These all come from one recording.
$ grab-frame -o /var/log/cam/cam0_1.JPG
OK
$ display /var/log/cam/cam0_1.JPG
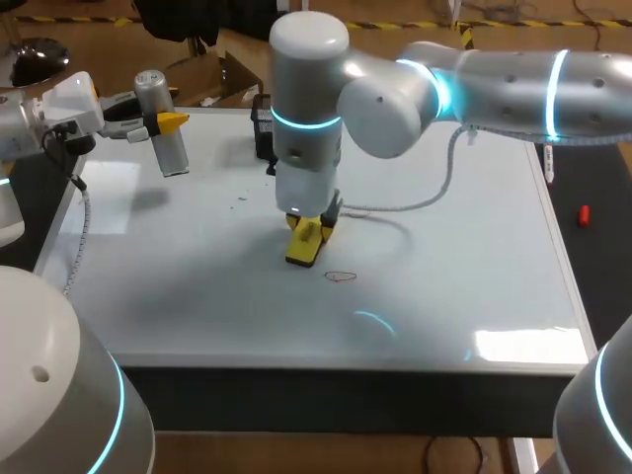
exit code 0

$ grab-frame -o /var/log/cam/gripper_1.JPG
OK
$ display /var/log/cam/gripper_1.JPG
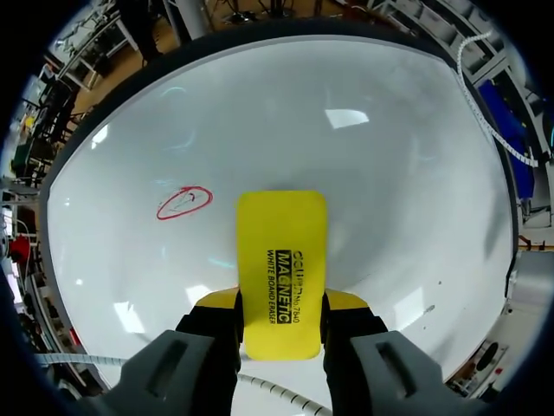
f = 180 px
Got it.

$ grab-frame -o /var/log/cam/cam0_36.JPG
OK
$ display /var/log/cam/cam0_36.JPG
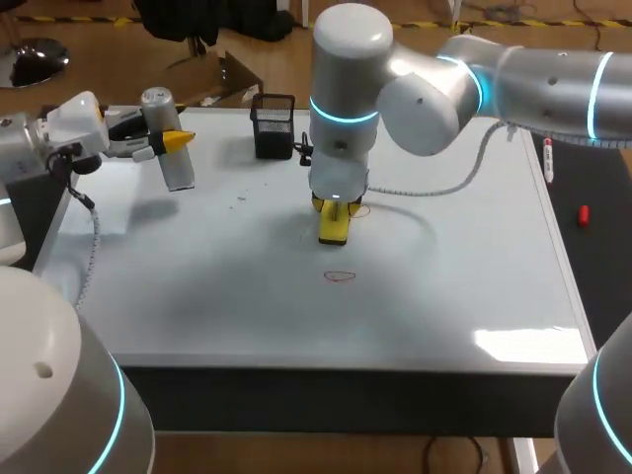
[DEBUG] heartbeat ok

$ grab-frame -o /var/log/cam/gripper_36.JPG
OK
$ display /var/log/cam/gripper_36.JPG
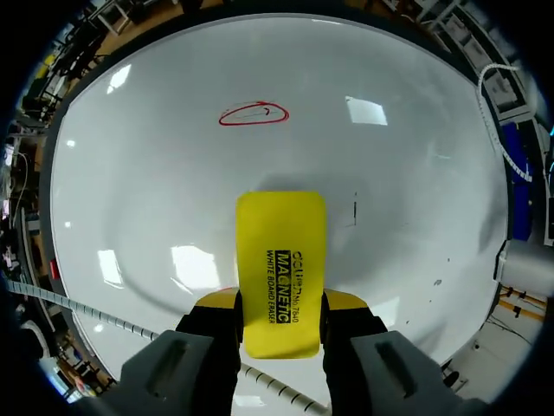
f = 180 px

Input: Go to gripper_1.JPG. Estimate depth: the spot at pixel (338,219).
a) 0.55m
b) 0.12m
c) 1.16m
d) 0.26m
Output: b
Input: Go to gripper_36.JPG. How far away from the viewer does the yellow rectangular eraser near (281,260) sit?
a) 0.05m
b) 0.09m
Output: b
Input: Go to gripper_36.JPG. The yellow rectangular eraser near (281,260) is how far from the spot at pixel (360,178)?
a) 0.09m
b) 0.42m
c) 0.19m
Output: a
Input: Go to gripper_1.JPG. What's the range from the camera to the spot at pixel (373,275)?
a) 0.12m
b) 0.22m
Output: a
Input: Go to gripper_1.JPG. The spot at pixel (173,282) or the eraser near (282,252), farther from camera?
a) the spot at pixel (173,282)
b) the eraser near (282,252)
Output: a
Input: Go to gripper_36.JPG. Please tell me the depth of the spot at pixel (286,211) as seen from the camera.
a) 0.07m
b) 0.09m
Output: b
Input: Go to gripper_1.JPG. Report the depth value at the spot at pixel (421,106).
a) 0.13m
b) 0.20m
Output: a
